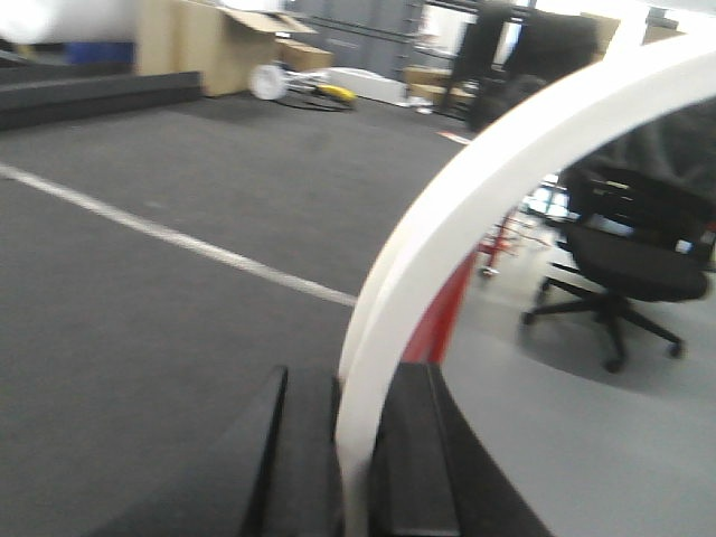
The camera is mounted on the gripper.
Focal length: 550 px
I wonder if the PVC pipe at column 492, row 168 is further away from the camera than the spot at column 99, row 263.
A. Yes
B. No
B.

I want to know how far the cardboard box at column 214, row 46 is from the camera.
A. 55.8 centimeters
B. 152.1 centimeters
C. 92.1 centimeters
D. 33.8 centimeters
B.

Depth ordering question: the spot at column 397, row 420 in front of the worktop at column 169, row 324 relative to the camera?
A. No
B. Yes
B.

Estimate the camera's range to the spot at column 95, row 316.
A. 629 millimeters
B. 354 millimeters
A.

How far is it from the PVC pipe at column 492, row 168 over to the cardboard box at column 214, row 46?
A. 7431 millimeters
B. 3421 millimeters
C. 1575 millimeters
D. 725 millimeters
C.

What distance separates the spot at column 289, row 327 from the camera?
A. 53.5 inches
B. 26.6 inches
B.

